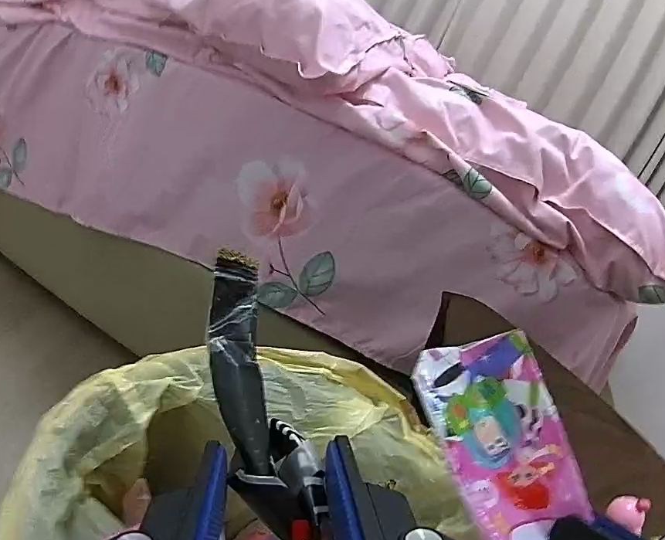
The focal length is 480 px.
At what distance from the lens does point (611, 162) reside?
495 millimetres

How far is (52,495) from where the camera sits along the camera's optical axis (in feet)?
0.498

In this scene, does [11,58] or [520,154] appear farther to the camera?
[11,58]

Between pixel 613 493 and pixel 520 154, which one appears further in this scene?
pixel 520 154

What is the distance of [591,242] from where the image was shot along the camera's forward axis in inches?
19.22

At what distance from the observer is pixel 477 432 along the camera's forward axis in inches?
6.59

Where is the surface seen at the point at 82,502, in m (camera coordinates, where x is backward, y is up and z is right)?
(-0.176, -0.105, -0.114)

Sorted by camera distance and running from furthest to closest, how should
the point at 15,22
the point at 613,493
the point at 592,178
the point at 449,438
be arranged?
the point at 15,22 → the point at 592,178 → the point at 613,493 → the point at 449,438

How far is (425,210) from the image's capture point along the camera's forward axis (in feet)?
1.758

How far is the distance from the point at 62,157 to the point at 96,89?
0.137 meters

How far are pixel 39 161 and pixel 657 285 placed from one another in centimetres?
91.3

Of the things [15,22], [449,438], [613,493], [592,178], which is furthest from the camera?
[15,22]

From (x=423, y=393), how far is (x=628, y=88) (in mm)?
2325

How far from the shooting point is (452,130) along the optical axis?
0.530m

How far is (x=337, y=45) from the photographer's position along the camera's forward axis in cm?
47.8

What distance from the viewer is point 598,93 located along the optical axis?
187.0 centimetres

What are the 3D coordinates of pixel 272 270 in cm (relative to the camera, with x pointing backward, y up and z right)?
(-62.0, -0.1, -7.9)

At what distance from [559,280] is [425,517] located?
37.7 centimetres

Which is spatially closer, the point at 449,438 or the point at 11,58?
the point at 449,438

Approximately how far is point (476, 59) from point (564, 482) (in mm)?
2239

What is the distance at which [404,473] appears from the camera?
23.8 cm

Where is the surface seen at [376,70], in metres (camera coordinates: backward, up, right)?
(-0.551, 0.248, 0.059)

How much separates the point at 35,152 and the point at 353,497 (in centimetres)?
81.8
